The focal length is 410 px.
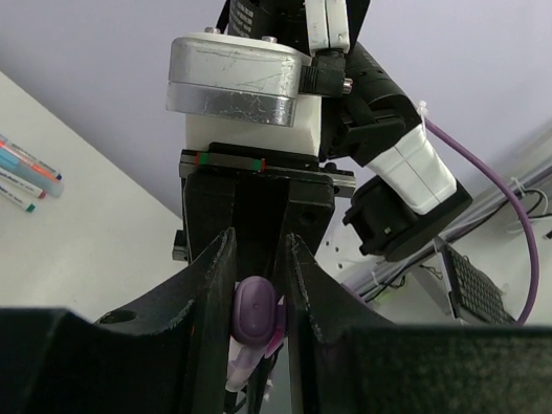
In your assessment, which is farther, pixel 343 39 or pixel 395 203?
pixel 395 203

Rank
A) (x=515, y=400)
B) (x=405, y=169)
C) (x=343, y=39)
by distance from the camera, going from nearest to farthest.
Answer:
(x=515, y=400) → (x=343, y=39) → (x=405, y=169)

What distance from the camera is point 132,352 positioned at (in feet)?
0.111

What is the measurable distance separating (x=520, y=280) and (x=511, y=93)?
1.784 feet

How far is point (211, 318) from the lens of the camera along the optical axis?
0.076 meters

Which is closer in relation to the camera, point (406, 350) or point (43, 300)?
point (406, 350)

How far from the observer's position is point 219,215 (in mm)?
172

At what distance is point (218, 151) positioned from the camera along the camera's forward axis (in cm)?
17.9

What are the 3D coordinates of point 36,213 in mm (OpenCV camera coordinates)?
(-350, 9, 596)

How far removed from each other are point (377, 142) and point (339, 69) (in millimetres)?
148

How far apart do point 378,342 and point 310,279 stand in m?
0.065

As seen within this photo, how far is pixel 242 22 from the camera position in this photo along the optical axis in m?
0.194

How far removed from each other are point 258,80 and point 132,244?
2.079 ft

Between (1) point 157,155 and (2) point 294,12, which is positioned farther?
(1) point 157,155

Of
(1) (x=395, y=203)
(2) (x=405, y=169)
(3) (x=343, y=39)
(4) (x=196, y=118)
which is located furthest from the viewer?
(1) (x=395, y=203)

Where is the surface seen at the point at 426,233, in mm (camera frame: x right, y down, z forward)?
(176, 30, 477)

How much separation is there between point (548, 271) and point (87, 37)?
1.205 m

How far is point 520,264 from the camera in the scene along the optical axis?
3.446 feet

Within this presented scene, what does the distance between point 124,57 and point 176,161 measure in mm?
222

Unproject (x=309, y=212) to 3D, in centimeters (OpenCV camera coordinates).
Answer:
(1.4, 0.2, 17.2)

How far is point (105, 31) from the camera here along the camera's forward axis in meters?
0.729

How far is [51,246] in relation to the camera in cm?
58.1

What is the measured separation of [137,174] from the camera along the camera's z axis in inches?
33.96
